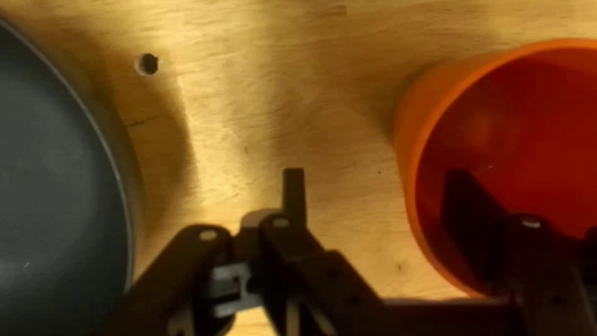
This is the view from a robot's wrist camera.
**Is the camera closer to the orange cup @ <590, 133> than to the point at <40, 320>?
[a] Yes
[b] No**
[a]

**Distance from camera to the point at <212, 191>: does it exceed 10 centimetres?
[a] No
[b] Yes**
[b]

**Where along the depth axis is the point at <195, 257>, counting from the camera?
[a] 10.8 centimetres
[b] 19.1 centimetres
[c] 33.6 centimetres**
[a]

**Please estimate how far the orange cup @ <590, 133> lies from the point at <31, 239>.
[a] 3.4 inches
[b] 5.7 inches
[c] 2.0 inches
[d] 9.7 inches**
[d]

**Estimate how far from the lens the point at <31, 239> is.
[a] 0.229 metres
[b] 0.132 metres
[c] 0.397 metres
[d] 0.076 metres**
[a]

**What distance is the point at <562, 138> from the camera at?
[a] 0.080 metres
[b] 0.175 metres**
[b]

